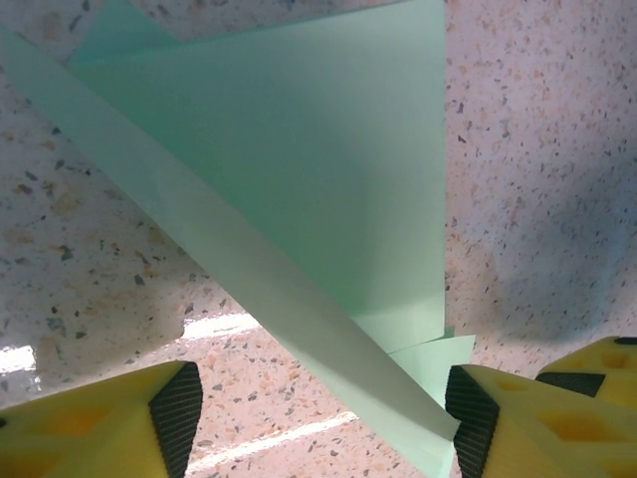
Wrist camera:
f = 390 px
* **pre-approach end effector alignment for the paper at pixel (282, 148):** left 11 millimeters, up 48 millimeters
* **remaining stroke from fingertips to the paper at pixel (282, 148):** 33 millimeters
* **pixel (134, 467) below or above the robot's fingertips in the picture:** below
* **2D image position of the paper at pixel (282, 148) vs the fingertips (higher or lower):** higher
